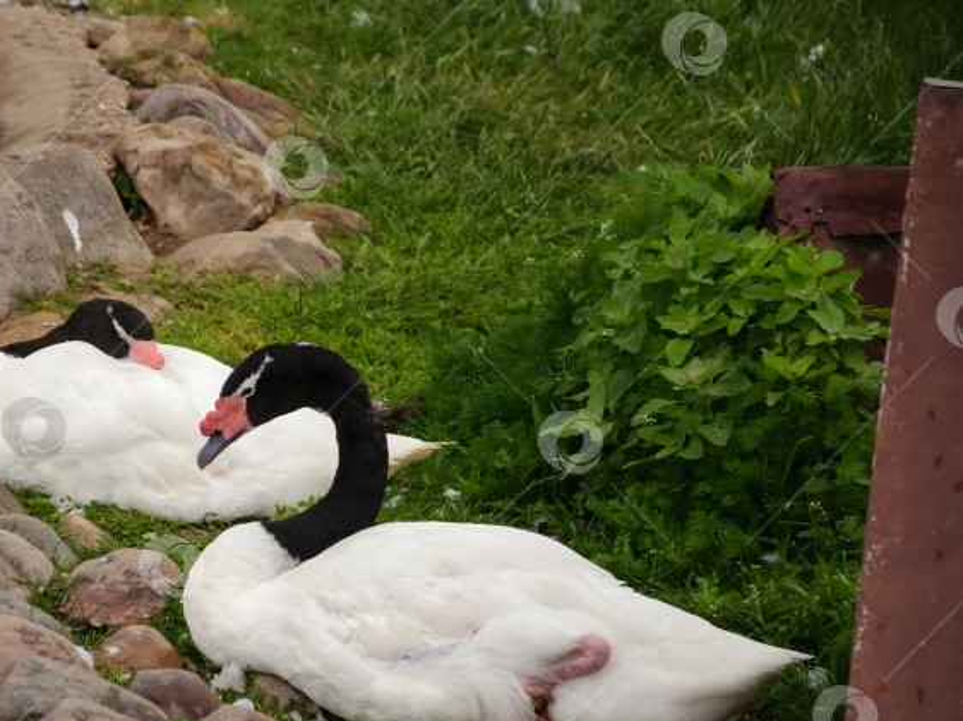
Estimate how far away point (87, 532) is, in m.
6.443
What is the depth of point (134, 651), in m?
5.500
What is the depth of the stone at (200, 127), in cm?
1038.3
